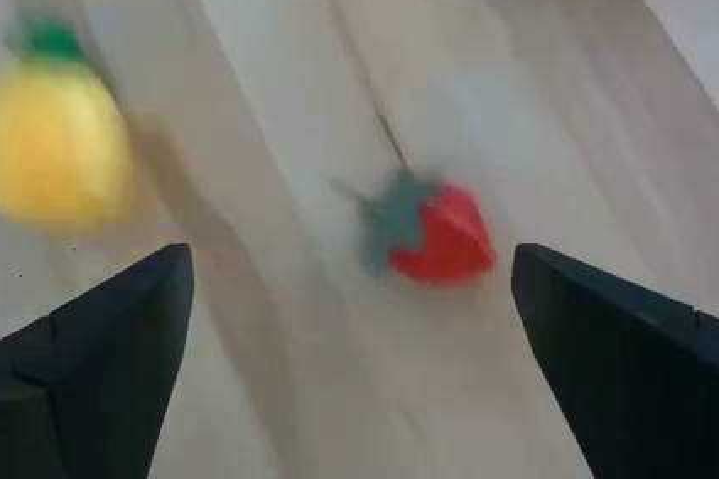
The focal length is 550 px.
1. From the camera's view, which side of the gripper is the yellow fruit at <51, 144> on, right or left?
left
2. From the camera's view, does putting your hand on the left side of the red strawberry at <446, 233> and pushing move the red strawberry at <446, 233> toward the yellow fruit at <51, 144>?
no
3. If pixels are streamed from the bottom row upward, does the red strawberry at <446, 233> arrive before the yellow fruit at <51, 144>?
yes
